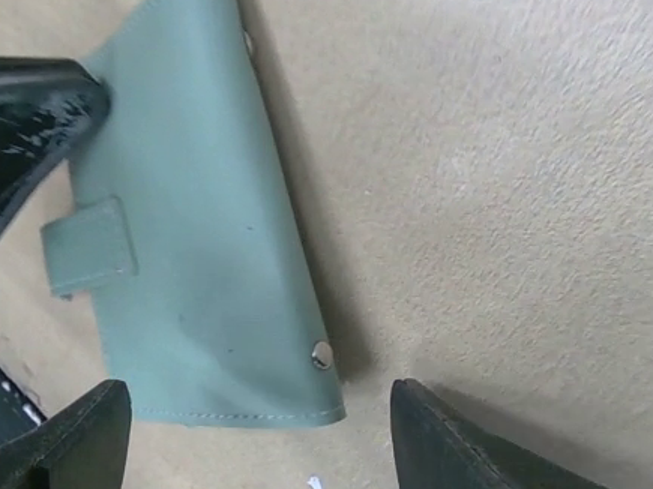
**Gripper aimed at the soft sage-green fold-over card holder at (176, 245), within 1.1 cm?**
no

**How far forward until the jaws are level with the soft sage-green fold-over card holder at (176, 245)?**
3.6 cm

